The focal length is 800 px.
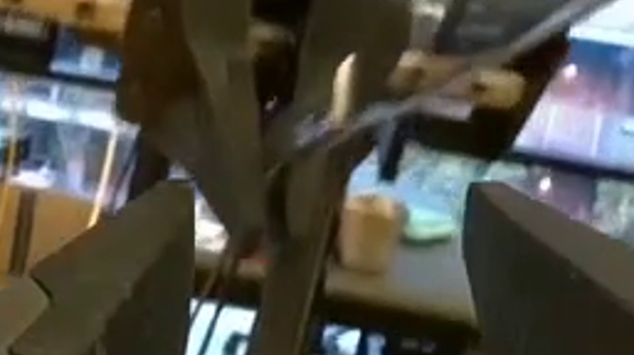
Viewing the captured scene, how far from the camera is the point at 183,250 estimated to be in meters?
0.096

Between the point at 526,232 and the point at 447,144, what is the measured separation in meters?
0.193

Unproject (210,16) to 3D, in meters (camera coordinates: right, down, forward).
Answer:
(-0.029, -0.044, 0.214)

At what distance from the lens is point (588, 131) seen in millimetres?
3357

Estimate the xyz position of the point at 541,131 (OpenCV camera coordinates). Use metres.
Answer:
(0.916, -0.196, 3.390)

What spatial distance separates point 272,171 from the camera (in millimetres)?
201

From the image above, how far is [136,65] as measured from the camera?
8.69 inches

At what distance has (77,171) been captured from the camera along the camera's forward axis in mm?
3295

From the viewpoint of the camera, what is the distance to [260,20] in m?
0.237

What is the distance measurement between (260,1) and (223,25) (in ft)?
0.078

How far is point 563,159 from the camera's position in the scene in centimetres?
338.8

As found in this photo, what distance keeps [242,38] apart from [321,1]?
0.107 ft

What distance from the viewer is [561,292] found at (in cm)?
8.2

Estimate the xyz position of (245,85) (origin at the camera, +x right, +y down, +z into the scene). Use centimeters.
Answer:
(-1.9, -2.5, 21.0)

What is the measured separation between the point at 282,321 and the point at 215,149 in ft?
1.301

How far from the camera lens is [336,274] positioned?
3.078ft
